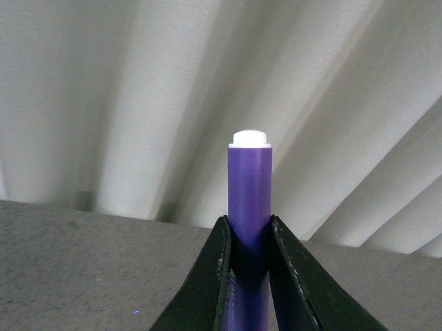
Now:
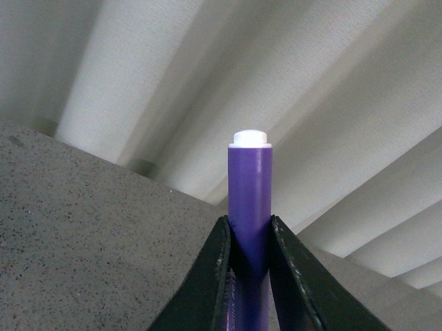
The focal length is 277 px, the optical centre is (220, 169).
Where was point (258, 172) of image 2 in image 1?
moved
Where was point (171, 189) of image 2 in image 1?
[195, 228]
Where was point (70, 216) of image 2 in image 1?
[126, 274]
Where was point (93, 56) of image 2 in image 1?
[115, 151]
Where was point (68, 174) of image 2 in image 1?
[115, 240]
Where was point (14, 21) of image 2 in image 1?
[56, 143]
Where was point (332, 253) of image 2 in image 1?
[347, 245]
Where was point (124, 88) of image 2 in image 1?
[143, 168]
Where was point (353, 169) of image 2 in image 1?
[342, 179]
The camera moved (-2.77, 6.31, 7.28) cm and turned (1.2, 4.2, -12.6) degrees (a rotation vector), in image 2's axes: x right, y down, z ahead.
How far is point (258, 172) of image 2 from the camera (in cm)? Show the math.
In image 1: it moved, so can't triangulate
Estimated depth ≈ 8.7 cm
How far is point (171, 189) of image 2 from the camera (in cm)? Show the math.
In image 1: (195, 228)
Lens distortion: small
With the camera's turn undone = (195, 228) rotated by (-1.2, -4.2, 12.6) degrees = (161, 225)
Parallax in y = 225 - 189 = 36 px
Pixels from centre = 225 - 169 = 56 px
Depth = (focal length · move down - pixels from centre · move ahead) / parallax = (277 · 6.31 - 56 · 7.28) / 36 = (1747.87 - 407.68) / 36 = 1340.19 / 36 = 37.2 cm
